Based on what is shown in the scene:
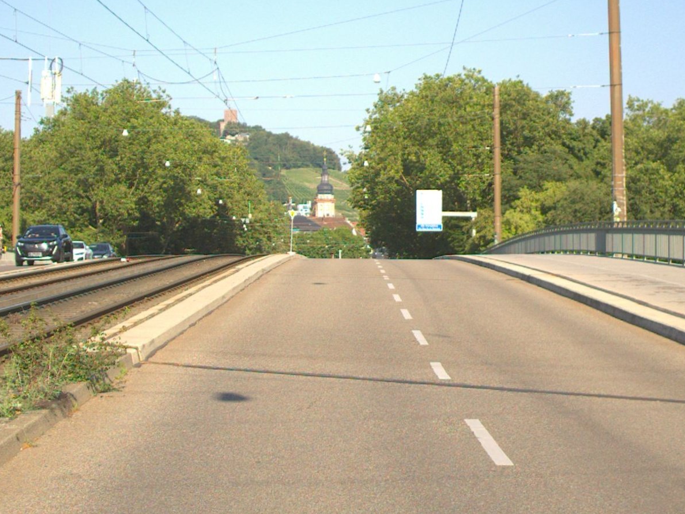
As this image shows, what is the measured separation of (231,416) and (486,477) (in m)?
4.02

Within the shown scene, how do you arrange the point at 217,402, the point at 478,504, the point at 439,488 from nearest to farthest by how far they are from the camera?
the point at 478,504 < the point at 439,488 < the point at 217,402

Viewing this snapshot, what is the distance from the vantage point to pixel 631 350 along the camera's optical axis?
2385cm

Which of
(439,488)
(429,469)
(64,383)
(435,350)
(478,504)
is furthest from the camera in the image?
(435,350)

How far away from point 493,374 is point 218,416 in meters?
5.09

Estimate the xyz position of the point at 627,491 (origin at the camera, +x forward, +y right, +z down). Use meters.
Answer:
(11.77, 1.70, 1.39)

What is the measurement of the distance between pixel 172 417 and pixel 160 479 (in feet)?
13.0

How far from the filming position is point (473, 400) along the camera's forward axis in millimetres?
17547

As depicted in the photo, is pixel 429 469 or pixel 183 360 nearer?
pixel 429 469

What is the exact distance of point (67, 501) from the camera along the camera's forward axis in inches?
440

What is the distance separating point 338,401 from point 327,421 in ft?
5.37

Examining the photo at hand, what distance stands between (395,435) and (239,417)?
1.74 metres

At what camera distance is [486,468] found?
41.8 feet

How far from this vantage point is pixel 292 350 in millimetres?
23422

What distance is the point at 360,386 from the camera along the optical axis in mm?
19125

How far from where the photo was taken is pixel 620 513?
35.6 feet

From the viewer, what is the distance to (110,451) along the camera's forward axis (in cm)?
1350

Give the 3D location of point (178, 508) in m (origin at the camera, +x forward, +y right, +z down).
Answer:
(10.95, -0.91, 1.38)

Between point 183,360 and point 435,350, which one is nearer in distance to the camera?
point 183,360

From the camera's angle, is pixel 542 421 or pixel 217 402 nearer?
pixel 542 421

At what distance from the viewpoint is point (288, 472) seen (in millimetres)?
12458

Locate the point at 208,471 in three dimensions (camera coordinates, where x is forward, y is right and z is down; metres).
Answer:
(12.56, -0.85, 1.35)

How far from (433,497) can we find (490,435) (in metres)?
3.37
